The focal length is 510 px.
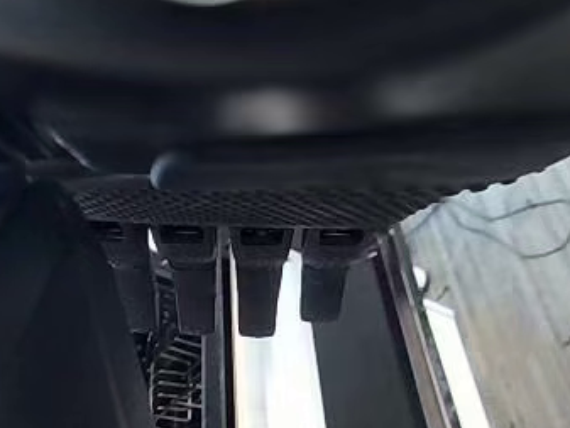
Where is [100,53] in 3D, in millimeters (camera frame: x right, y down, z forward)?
(-17, -15, 48)

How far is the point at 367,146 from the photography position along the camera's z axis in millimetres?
61

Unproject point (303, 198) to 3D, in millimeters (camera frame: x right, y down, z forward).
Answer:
(3, -2, 85)

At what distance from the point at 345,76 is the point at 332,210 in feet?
0.13

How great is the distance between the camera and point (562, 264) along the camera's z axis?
868 mm

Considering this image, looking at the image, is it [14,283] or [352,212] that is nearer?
[14,283]

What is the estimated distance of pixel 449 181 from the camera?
0.07 metres

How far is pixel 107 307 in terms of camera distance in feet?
0.21

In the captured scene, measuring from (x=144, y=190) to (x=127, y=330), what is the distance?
2.3cm

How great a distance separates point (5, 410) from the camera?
4.8cm

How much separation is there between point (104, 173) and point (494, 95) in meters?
0.05

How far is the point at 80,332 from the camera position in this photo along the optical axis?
57 millimetres

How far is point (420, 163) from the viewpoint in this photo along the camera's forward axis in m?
0.06

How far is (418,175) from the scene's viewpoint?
6.6 cm

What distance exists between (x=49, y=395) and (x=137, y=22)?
0.128ft

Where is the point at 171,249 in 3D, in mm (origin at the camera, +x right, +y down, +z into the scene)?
(-28, 9, 124)

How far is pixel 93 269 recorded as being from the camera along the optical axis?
0.06m

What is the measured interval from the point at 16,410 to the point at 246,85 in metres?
0.04

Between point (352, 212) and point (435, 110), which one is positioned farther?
point (352, 212)

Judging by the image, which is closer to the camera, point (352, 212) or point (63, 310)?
point (63, 310)

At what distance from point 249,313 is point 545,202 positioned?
0.91m
